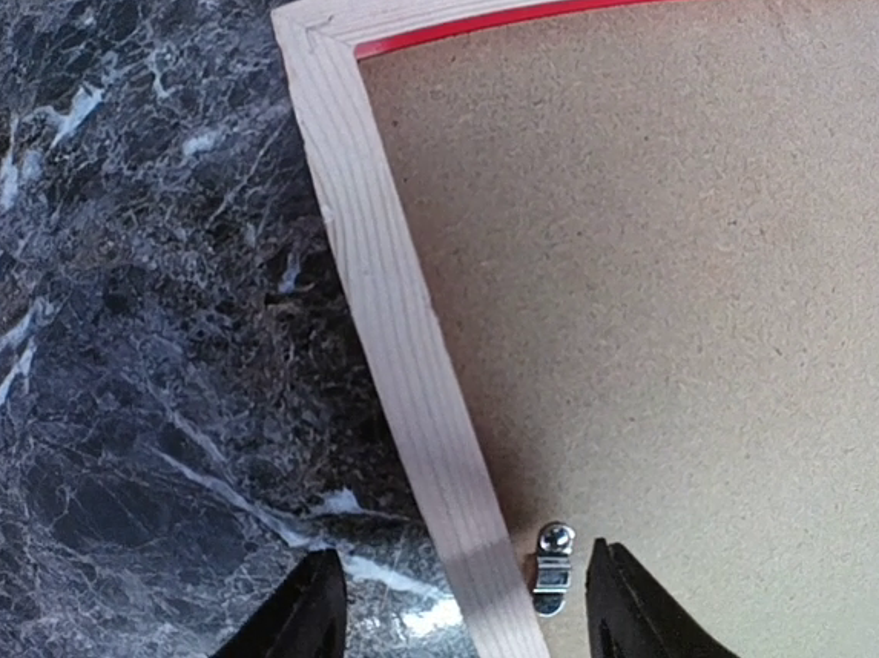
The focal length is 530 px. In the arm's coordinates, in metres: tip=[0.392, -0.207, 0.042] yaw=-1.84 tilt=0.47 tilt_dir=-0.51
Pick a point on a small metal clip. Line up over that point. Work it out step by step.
Small metal clip: pixel (554, 545)
Spot straight below the gripper: (461, 555)
Error right in the image ≈ 0.021 m
Error up in the image ≈ -0.001 m
Image right, in the arm's axes = (cos(yaw), sin(yaw)) = (cos(-1.84), sin(-1.84)) = (-0.266, -0.964)
Image up, in the arm's axes = (-sin(yaw), cos(yaw)) = (0.964, -0.266)
Move = error right * image right + error up * image up = 0.021 * (-0.266, -0.964) + (-0.001) * (0.964, -0.266) = (-0.007, -0.020) m
Goal = tip + move = (0.392, -0.207) + (-0.007, -0.020) = (0.385, -0.227) m
Distance to move = sqrt((-0.007)^2 + (-0.020)^2) = 0.021 m
Lined up already (within 0.02 m)? 0.021 >= 0.02, so no
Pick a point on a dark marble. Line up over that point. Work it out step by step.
Dark marble: pixel (183, 434)
Spot straight below the gripper: (461, 555)
Error right in the image ≈ -0.066 m
Error up in the image ≈ 0.022 m
Image right, in the arm's axes = (cos(yaw), sin(yaw)) = (cos(-1.84), sin(-1.84)) = (-0.266, -0.964)
Image up, in the arm's axes = (-sin(yaw), cos(yaw)) = (0.964, -0.266)
Move = error right * image right + error up * image up = -0.066 * (-0.266, -0.964) + 0.022 * (0.964, -0.266) = (0.039, 0.058) m
Goal = tip + move = (0.392, -0.207) + (0.039, 0.058) = (0.431, -0.149) m
Distance to move = sqrt(0.039^2 + 0.058^2) = 0.070 m
Lined up already (within 0.02 m)? 0.070 >= 0.02, so no
